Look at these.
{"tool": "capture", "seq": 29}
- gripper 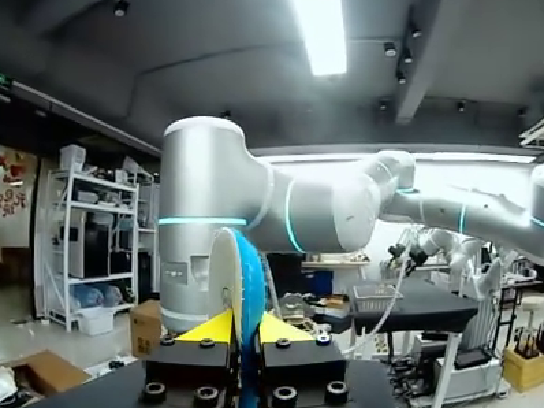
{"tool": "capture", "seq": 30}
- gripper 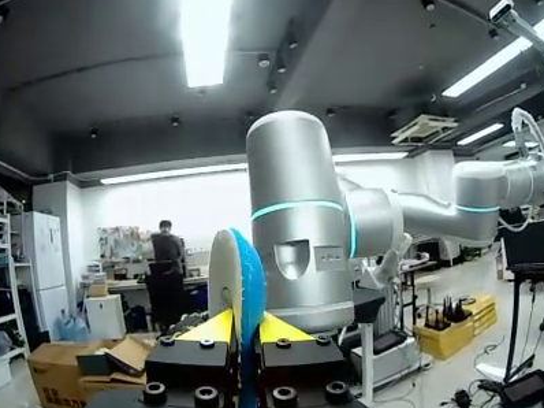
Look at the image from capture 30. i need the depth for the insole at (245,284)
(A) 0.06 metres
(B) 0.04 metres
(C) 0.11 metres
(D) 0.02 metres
(C) 0.11 metres
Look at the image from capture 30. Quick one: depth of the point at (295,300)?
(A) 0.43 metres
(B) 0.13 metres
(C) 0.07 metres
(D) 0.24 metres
(D) 0.24 metres
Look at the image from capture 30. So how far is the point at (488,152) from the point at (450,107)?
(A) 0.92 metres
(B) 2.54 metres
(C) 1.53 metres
(B) 2.54 metres
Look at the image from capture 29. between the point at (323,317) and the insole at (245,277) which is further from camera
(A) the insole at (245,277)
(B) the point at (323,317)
(B) the point at (323,317)
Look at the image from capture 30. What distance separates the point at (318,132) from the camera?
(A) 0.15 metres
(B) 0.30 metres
(B) 0.30 metres
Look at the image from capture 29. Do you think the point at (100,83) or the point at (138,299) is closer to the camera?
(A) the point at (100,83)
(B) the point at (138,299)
(A) the point at (100,83)
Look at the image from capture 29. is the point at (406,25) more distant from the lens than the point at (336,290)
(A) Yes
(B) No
(B) No
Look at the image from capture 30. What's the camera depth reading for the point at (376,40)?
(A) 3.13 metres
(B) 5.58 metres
(A) 3.13 metres
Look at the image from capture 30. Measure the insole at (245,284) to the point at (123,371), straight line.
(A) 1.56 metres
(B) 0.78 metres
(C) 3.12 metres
(A) 1.56 metres
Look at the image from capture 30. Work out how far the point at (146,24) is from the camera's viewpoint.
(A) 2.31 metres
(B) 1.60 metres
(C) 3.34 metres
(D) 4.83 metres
(A) 2.31 metres
